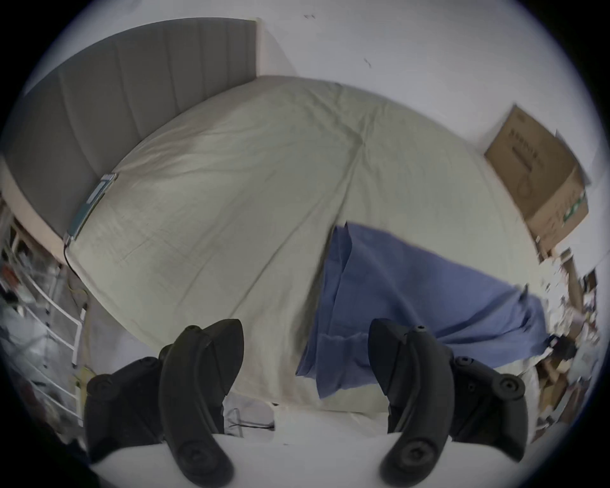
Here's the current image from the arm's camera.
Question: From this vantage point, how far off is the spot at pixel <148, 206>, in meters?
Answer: That's 0.200 m.

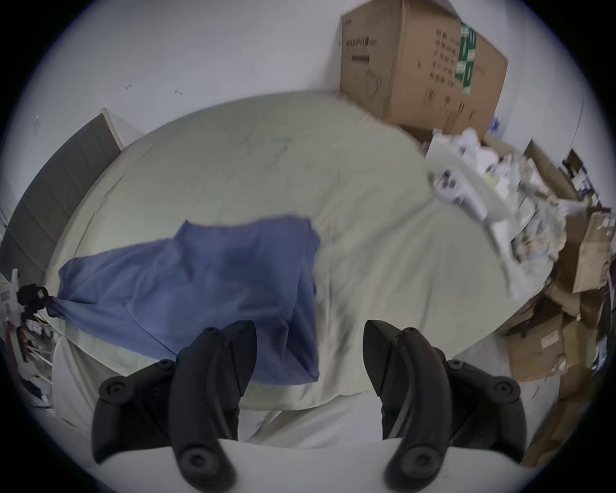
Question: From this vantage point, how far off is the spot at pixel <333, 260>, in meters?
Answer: That's 0.211 m.

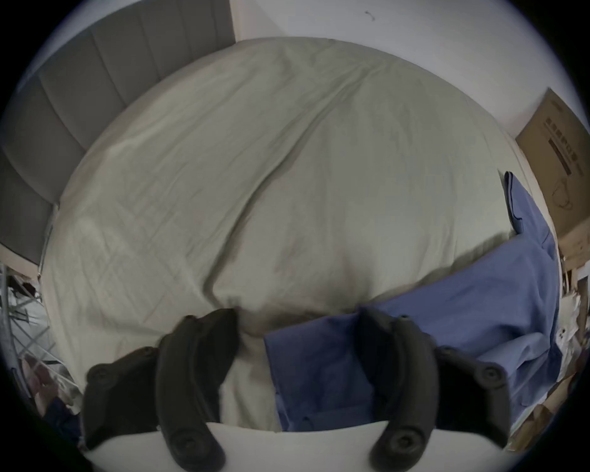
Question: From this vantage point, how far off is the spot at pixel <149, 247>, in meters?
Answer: That's 0.114 m.

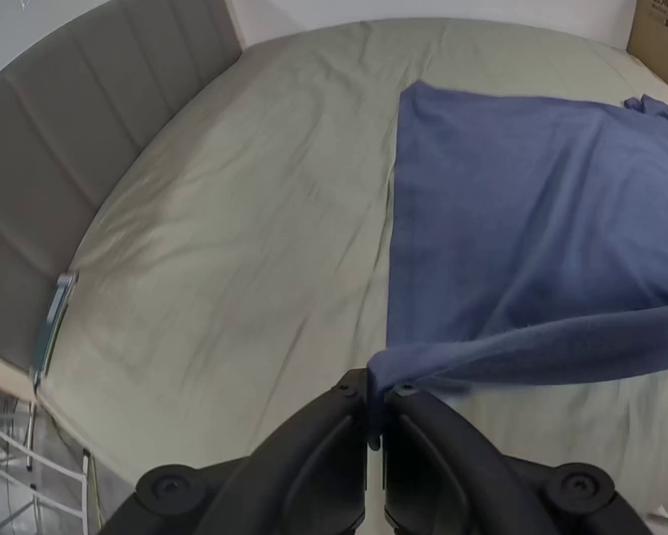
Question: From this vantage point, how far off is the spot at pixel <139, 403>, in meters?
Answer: That's 0.214 m.

